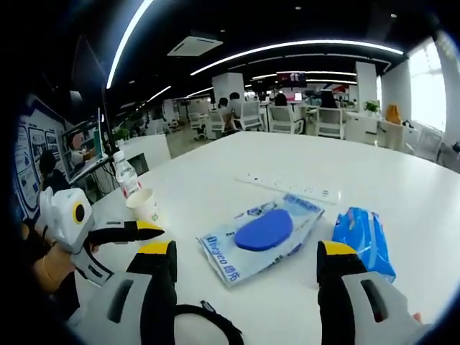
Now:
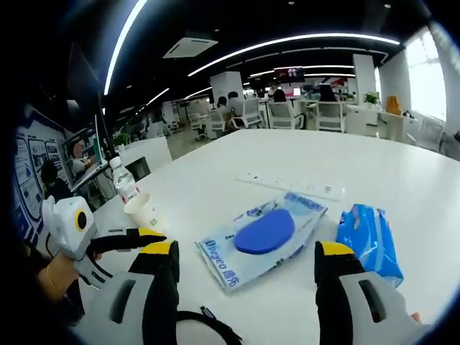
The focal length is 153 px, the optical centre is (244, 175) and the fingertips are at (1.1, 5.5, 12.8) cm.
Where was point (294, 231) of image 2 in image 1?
[292, 230]
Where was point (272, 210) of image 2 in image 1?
[271, 210]
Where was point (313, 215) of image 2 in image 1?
[310, 216]
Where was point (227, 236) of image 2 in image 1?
[228, 233]
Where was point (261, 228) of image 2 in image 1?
[260, 226]
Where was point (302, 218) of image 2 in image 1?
[301, 218]
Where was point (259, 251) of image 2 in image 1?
[259, 248]
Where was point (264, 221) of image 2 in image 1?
[264, 220]
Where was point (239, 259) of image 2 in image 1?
[240, 255]
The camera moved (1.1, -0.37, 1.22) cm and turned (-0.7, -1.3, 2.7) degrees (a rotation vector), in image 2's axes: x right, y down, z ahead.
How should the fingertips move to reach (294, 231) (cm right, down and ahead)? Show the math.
In image 1: (292, 230)
Lens distortion: small
Corrected for the turn = (292, 230) rotated by (0.7, 1.3, -2.7) degrees = (298, 226)
Parallax in y = 226 − 231 = -5 px, too small to triangulate
Depth ≈ 22.1 cm
Right of the camera ≈ 8.0 cm
Down from the camera ≈ 9.0 cm
From the fingertips = (right, down, depth) − fingertips = (8.0, 9.0, 22.1) − (1.1, 5.5, 12.8) = (6.9, 3.5, 9.3) cm
Between the fingers? no
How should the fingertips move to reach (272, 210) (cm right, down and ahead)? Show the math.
In image 1: (271, 210)
Lens distortion: small
Corrected for the turn = (271, 210) rotated by (0.7, 1.3, -2.7) degrees = (276, 207)
Parallax in x = 276 − 272 = 4 px, too small to triangulate
Depth ≈ 28.3 cm
Right of the camera ≈ 5.4 cm
Down from the camera ≈ 6.7 cm
From the fingertips = (right, down, depth) − fingertips = (5.4, 6.7, 28.3) − (1.1, 5.5, 12.8) = (4.3, 1.2, 15.5) cm
Between the fingers? no
